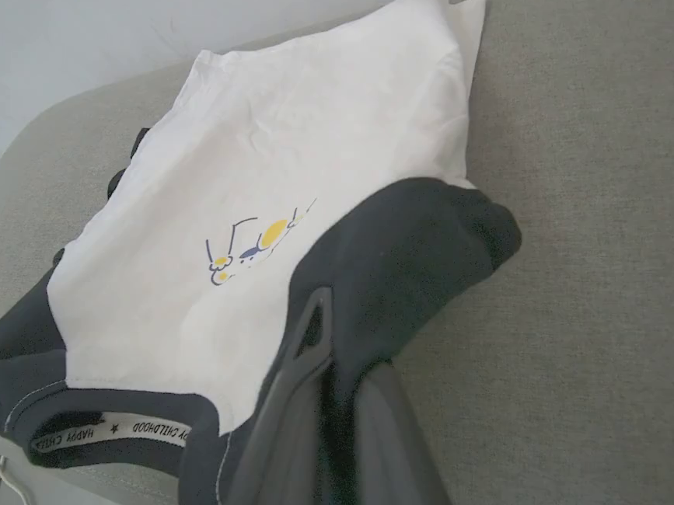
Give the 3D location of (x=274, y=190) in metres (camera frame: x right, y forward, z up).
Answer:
(-0.047, 0.288, 0.047)

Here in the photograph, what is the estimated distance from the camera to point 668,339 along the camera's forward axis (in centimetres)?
17.2

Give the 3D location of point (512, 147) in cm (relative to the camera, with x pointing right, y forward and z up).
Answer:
(11.4, 24.4, 6.8)

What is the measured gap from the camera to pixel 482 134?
0.257 meters

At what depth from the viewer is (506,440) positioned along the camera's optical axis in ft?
0.594

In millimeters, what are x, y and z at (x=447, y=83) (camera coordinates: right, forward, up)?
(68, 233, 104)

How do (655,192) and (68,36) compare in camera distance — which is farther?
(68,36)

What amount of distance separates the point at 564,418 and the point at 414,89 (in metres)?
0.218

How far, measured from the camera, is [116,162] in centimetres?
40.3

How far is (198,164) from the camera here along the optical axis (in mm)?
319

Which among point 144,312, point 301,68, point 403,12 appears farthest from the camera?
point 301,68

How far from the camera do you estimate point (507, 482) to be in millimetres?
176

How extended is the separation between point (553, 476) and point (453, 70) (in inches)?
9.12

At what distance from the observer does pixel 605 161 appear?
21.9cm

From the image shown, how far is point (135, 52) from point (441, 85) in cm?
69.8

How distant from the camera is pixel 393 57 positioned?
30.0 centimetres

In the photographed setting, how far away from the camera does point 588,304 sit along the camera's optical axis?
0.622ft

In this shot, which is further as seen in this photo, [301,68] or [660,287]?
[301,68]

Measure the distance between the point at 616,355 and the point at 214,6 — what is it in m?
0.677

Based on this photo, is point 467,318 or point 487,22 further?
point 487,22

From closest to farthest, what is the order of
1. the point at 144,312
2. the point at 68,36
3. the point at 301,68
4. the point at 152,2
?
1. the point at 144,312
2. the point at 301,68
3. the point at 152,2
4. the point at 68,36

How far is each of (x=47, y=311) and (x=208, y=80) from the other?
30.0cm

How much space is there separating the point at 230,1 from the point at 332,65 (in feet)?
1.163
